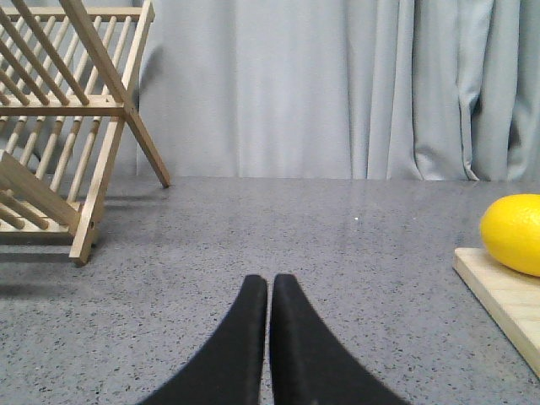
Does the lemon lie left or right of the jaws?
right
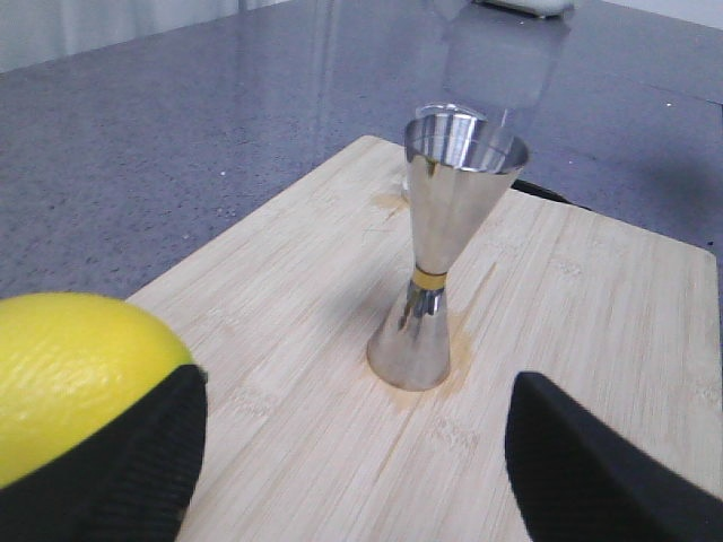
Does the jigger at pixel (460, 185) lie left or right of the jaws?
right
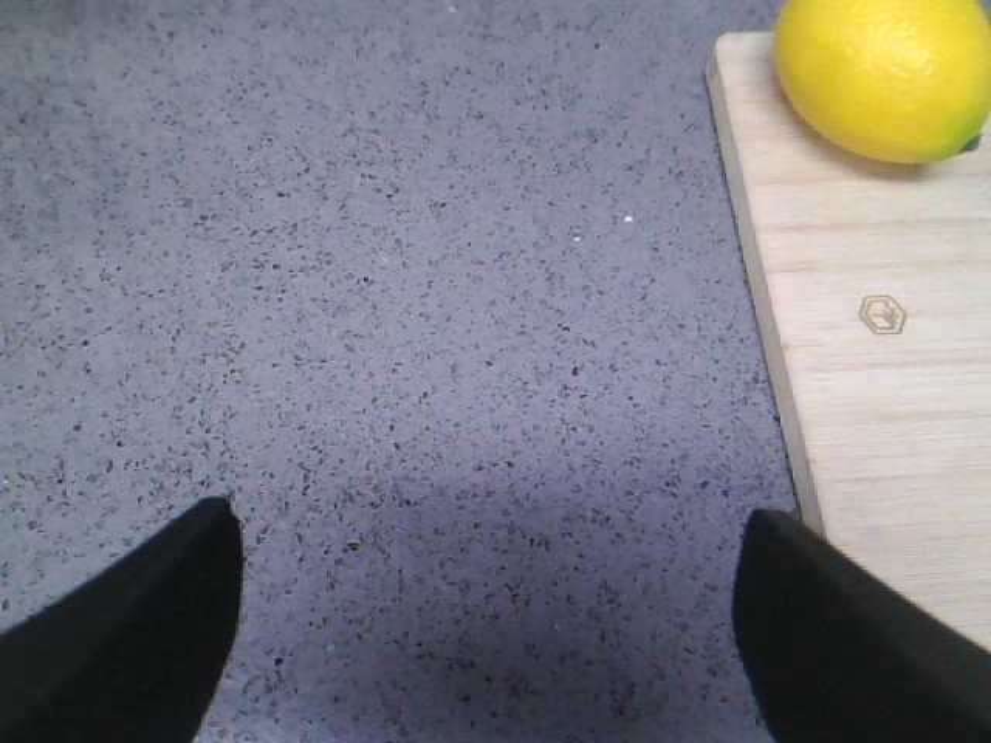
Does the lemon lie left or right of the jaws?
right
